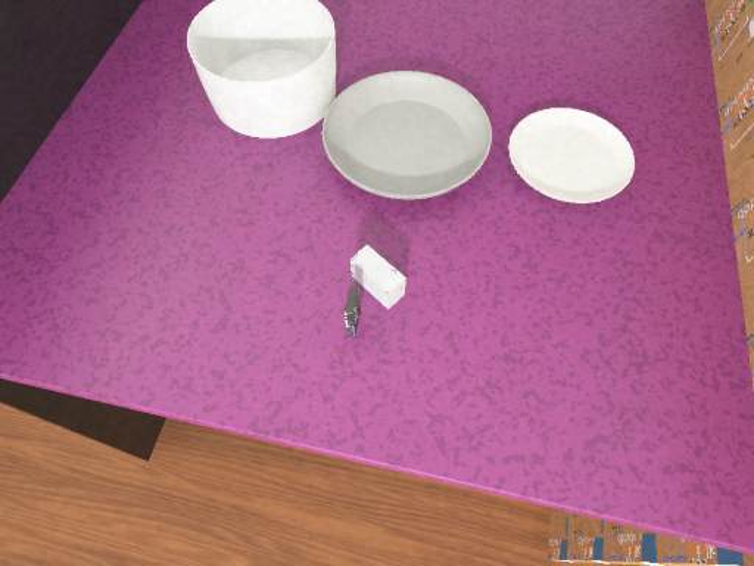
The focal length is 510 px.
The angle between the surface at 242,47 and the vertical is 6 degrees.
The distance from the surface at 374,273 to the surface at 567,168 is 0.371 m.
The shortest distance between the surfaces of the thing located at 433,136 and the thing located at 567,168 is 0.033 m.
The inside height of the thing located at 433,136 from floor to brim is 0.031 m.
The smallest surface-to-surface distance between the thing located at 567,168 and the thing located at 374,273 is 0.259 m.
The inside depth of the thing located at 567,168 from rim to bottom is 0.016 m.
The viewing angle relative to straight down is 28 degrees.
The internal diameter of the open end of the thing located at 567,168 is 0.189 m.
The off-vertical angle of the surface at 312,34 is 4 degrees.
